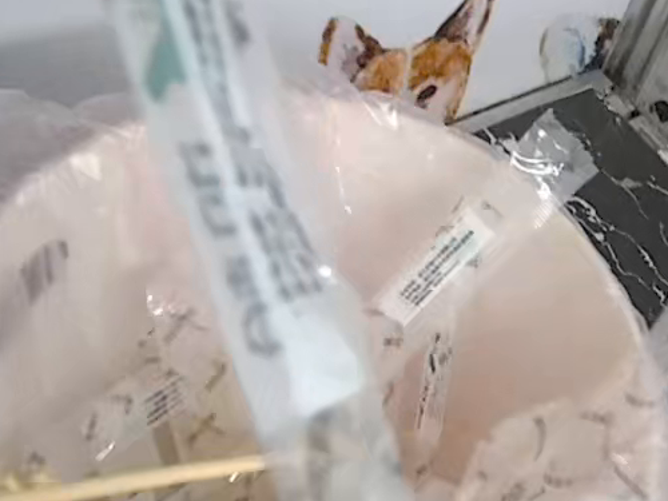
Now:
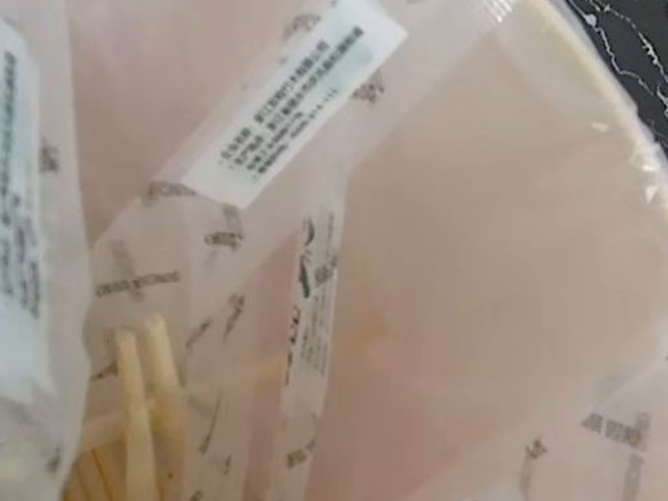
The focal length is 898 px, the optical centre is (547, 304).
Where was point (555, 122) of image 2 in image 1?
[551, 259]
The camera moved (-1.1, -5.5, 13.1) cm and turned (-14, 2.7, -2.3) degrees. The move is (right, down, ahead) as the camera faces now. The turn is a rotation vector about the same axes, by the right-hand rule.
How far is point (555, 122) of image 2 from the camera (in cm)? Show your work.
Match in image 1: (551, 259)
Lens distortion: small, but non-square pixels can throw off triangulation
Depth by eye ≈ 14.6 cm
